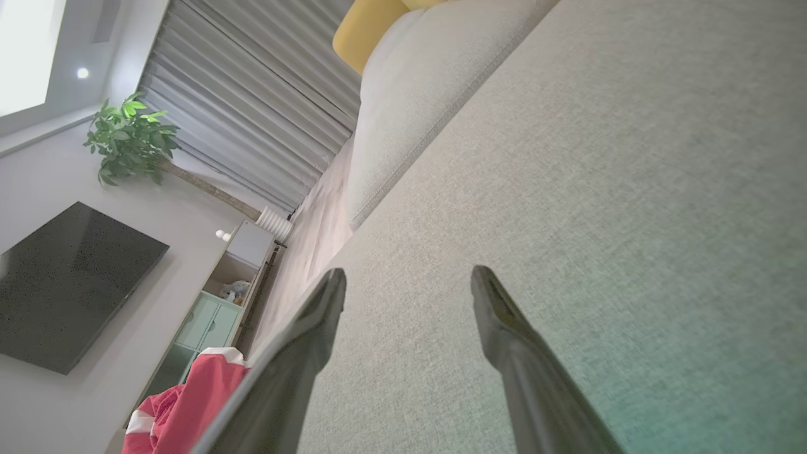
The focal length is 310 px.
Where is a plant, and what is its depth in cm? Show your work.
Pixel: (128, 135)
Endpoints: (129, 96), (132, 176)
Apparent size = √((132 − 129)² + (176 − 96)²) = 80 px
True size ≈ 72.2 cm
Depth = focal length × true size / apparent size = 310 × 72.2 / 80 = 279.8 cm
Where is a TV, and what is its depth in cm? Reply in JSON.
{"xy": [69, 284], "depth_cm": 192.9}
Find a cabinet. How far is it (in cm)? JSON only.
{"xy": [215, 315], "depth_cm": 221.0}
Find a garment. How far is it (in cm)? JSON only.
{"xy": [183, 403], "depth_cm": 38.5}
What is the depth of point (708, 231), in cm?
11.3
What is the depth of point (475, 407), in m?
0.155
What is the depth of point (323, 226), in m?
2.387
